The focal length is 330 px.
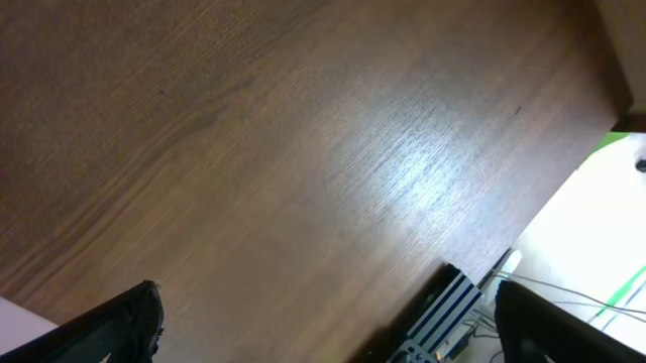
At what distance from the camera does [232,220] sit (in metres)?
0.32

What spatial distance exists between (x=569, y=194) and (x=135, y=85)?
59.1 centimetres

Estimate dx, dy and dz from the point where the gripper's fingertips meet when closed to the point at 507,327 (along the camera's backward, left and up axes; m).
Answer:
(0.007, -0.051, -0.005)

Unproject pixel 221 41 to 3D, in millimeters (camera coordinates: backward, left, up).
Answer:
(-286, 86, 122)

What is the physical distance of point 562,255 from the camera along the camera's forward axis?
521 mm

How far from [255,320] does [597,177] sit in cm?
55.0

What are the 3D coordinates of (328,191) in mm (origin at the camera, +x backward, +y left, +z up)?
(-349, -9, -12)

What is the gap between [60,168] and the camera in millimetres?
266

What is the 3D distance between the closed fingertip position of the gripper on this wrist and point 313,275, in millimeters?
278

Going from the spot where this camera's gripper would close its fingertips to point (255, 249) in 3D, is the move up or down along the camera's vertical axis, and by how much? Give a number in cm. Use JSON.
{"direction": "down", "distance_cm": 3.6}

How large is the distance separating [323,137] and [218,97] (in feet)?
0.35

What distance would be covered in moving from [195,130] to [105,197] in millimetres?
95

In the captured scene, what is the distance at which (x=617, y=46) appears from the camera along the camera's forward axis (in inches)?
17.31

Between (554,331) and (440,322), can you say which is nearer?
(554,331)

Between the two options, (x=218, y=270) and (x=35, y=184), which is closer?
(x=35, y=184)

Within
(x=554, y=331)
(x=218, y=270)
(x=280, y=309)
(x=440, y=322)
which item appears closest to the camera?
(x=554, y=331)

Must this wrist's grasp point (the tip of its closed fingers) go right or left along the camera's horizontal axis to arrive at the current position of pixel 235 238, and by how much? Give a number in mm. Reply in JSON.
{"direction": "left", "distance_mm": 84}

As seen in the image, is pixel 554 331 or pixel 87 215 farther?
pixel 87 215

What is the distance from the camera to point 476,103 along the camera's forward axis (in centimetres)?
38.8

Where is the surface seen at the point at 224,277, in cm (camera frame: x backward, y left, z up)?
(-33.0, 9.7, -9.9)

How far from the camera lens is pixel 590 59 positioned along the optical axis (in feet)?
1.43

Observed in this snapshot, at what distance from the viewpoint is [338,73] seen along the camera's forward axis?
326 mm

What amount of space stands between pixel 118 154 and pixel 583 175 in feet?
2.03

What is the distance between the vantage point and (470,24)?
0.36 m

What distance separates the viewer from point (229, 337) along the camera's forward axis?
34.5 cm

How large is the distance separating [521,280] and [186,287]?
1.573 feet

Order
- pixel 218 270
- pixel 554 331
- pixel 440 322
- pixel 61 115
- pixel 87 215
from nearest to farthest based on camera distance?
pixel 554 331 → pixel 61 115 → pixel 87 215 → pixel 218 270 → pixel 440 322
